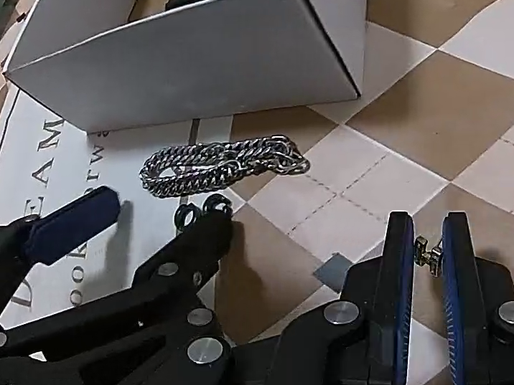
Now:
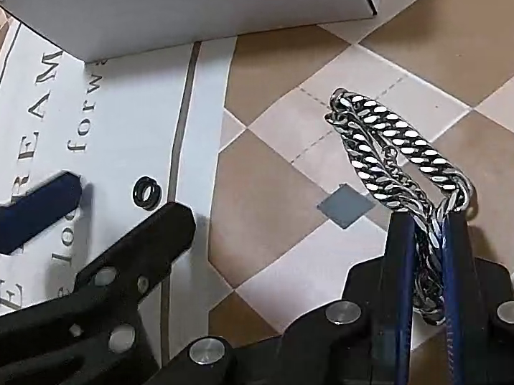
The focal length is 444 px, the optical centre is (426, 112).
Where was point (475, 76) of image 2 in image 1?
[452, 151]
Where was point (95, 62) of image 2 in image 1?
[97, 133]
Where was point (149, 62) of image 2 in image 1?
[150, 136]
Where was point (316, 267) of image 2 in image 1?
hidden
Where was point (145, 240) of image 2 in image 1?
moved
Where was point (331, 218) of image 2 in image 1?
[325, 283]
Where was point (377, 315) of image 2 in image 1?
on the gripper
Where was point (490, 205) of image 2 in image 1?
hidden
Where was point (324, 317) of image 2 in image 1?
on the gripper
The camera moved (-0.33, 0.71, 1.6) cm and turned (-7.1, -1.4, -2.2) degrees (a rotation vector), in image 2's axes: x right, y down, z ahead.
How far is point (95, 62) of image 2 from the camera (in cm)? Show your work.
Match in image 1: (97, 133)
Lens distortion: too large to triangulate
Estimated depth ~ 19.5 cm
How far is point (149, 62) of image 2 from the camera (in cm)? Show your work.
Match in image 1: (150, 136)
Lens distortion: too large to triangulate
Estimated depth ~ 18.5 cm
